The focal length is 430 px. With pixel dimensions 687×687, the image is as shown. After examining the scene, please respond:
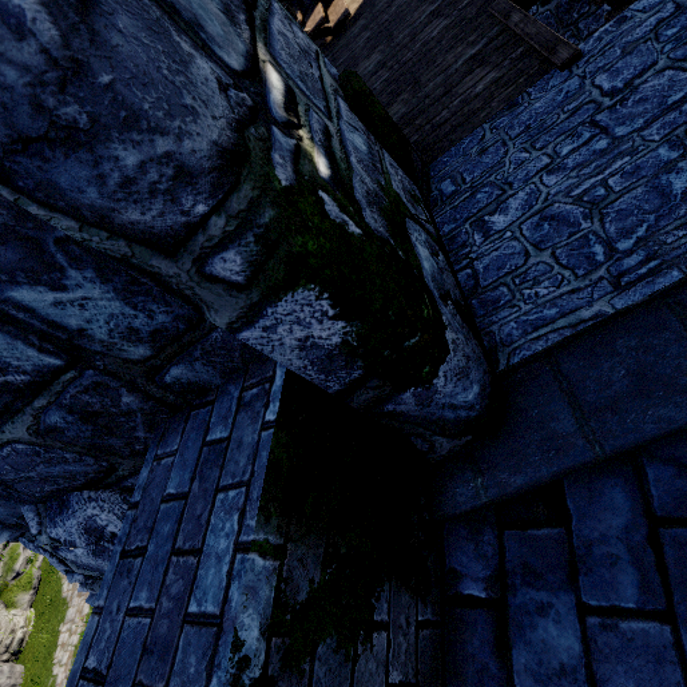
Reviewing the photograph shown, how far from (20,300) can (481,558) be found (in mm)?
2008

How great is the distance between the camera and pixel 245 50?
5.00ft

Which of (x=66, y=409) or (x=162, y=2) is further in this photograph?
(x=66, y=409)

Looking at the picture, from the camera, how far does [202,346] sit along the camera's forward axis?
173cm

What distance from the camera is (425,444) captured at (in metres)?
2.09

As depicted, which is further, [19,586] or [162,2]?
[19,586]

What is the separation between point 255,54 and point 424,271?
1.11m

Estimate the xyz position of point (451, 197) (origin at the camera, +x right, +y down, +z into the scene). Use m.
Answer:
(0.77, -1.05, 2.93)

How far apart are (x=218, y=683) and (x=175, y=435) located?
3.32 ft

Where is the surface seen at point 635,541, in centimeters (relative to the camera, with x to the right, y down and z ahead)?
(106, 71, 153)

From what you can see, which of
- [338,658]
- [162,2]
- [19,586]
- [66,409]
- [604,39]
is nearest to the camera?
[162,2]

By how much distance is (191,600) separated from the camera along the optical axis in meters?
1.45

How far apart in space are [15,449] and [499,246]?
270 cm

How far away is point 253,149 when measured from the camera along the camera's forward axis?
116 centimetres

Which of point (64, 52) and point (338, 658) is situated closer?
point (64, 52)

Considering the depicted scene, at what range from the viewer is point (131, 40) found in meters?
0.95

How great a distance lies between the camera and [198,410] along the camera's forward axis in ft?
6.45

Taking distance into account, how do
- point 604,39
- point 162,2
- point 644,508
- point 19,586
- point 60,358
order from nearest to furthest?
point 162,2
point 644,508
point 60,358
point 604,39
point 19,586

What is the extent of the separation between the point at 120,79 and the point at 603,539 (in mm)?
2046

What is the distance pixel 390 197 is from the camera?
2.16 meters

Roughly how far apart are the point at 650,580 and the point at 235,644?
1.37m

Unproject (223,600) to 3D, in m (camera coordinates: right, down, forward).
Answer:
(-0.35, 0.75, 1.35)

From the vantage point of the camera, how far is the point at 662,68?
7.12ft
